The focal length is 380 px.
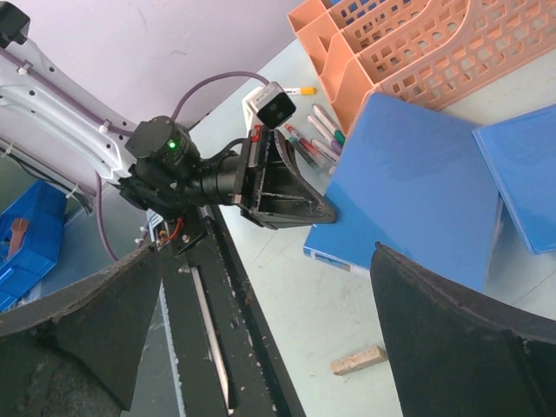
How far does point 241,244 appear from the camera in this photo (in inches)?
22.60

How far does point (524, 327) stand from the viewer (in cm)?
7.2

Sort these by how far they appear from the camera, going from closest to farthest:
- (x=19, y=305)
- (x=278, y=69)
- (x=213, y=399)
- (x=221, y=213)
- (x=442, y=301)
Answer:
1. (x=442, y=301)
2. (x=213, y=399)
3. (x=221, y=213)
4. (x=278, y=69)
5. (x=19, y=305)

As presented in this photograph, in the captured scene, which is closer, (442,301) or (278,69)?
(442,301)

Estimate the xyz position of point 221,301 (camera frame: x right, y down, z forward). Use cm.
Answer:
(-8.2, 13.3, 53.2)

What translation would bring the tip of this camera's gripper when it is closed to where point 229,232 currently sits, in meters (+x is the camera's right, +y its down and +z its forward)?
(-0.073, 0.022, 0.455)

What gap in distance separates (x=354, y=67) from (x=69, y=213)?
83.0 cm

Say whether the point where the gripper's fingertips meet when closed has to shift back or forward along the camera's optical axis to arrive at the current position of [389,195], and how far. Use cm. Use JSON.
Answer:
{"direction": "forward", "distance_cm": 23.2}

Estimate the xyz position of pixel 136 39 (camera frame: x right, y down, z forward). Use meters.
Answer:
(-0.297, -0.354, 0.774)

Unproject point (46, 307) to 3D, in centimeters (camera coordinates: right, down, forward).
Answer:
(-5.3, 2.3, 8.3)

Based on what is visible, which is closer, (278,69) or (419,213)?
(419,213)

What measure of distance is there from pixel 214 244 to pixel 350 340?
280mm

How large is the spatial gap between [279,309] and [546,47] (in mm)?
459

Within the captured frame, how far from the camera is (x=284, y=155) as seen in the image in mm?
402

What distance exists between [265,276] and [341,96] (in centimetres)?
28.6

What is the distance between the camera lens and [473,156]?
0.412 metres

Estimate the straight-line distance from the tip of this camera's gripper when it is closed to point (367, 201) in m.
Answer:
0.250

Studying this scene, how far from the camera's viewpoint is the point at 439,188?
0.386 metres

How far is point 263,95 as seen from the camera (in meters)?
0.425

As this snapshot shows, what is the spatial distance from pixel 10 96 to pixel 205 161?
8.72 inches

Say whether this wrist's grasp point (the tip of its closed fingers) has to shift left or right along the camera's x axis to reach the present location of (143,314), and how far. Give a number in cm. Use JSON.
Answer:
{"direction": "left", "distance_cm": 4.1}

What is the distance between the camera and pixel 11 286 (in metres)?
0.831

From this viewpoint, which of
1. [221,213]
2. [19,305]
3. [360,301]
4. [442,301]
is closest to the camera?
[442,301]

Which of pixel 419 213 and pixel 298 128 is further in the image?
pixel 298 128

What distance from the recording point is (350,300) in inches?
16.99

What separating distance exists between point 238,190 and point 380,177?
14.8 centimetres

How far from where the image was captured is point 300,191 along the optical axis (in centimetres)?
38.7
